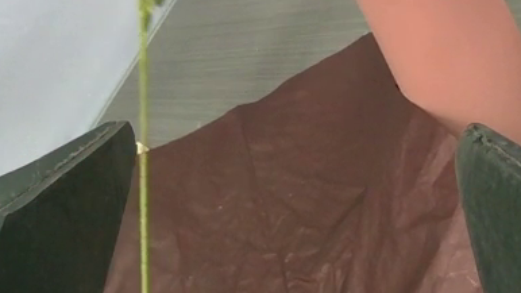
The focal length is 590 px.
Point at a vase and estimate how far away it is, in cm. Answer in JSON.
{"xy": [429, 0], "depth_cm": 40.5}
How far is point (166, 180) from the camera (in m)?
0.773
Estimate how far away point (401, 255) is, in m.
0.453
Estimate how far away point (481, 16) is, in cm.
43.0
